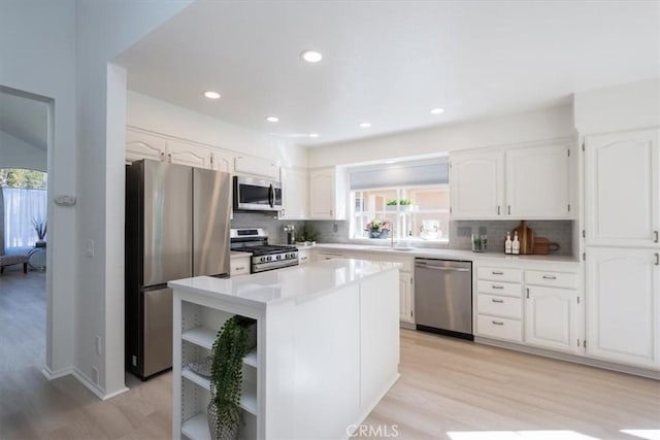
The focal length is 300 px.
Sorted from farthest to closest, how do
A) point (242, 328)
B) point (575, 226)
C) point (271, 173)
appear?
point (271, 173), point (575, 226), point (242, 328)

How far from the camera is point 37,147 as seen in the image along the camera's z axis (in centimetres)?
723

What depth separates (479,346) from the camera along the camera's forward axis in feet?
10.6

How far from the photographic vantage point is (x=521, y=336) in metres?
3.07

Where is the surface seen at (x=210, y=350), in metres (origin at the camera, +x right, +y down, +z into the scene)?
(-0.61, 0.67, 1.56)

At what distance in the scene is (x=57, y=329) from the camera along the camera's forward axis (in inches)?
99.9

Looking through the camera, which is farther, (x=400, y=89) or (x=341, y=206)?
(x=341, y=206)

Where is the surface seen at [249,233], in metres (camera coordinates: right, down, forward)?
(-1.12, 0.19, 4.23)

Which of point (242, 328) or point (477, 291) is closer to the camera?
point (242, 328)

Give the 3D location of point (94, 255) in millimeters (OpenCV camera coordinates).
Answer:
(-1841, 274, 2381)

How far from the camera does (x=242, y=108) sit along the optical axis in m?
3.22

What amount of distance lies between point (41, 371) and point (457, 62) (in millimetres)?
4203

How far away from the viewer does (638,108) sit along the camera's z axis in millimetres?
2553

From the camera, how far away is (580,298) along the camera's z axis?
9.21 ft

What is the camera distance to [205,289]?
1457 millimetres

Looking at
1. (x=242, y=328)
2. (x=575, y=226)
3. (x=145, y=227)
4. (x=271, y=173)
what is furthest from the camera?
(x=271, y=173)

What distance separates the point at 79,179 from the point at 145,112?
84 centimetres

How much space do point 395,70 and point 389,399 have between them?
248cm

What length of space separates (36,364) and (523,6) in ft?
14.9

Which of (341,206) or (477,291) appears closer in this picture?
(477,291)

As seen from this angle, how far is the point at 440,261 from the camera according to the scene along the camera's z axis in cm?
350

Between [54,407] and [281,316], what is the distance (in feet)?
6.80

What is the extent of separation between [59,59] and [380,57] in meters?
2.65
